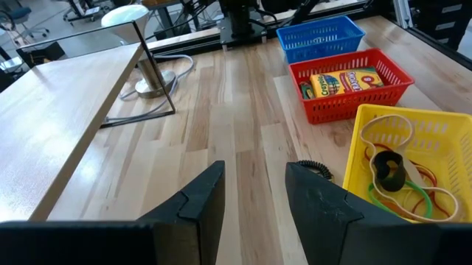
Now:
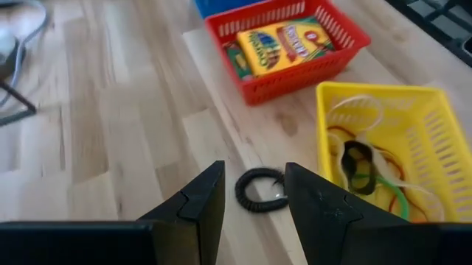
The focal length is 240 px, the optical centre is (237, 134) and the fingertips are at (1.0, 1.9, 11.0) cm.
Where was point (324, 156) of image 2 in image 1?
[354, 155]
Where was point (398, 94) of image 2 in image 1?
[433, 118]
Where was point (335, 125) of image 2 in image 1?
[379, 143]
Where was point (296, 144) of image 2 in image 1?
[342, 153]
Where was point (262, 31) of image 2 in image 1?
[329, 74]
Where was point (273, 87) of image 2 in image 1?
[330, 110]
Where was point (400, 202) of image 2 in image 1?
[426, 204]
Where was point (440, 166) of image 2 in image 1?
[467, 181]
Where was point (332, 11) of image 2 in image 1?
[387, 63]
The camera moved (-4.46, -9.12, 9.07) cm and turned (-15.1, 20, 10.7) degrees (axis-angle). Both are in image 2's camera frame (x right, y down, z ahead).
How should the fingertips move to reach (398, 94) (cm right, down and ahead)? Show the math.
Match in image 1: (433, 118)
Lens distortion: small
Without the rotation = (433, 118) rotated by (15.1, -20, -10.7) degrees = (318, 35)
Parallax in x = 318 - 398 = -80 px
Pixels from centre = 318 - 237 = 81 px
Depth = (focal length × move right - pixels from centre × move ahead) / parallax = (240 × (-4.46) - 81 × 9.07) / (-80) = (-1070.4 - 734.67) / (-80) = -1805.07 / (-80) = 22.6 cm
Right of the camera ≈ 15.4 cm
Down from the camera ≈ -3.8 cm
From the fingertips = (right, down, depth) - fingertips = (15.4, -3.8, 22.6) - (1.0, 1.9, 11.0) = (14.4, -5.7, 11.6) cm
Between the fingers? no
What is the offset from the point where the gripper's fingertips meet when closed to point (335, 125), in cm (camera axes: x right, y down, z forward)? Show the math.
Match in image 1: (379, 143)
Lens distortion: small
Without the rotation = (379, 143) rotated by (15.1, -20, -10.7) degrees = (279, 64)
Parallax in y = 64 - 125 = -61 px
Pixels from centre = 64 - 134 = -70 px
Depth = (focal length × move down - pixels from centre × move ahead) / parallax = (240 × (-9.12) - (-70) × 9.07) / (-61) = (-2188.8 - (-634.9)) / (-61) = -1553.9 / (-61) = 25.5 cm
Right of the camera ≈ 10.6 cm
Down from the camera ≈ -0.9 cm
From the fingertips = (right, down, depth) - fingertips = (10.6, -0.9, 25.5) - (1.0, 1.9, 11.0) = (9.6, -2.8, 14.5) cm
Between the fingers? no
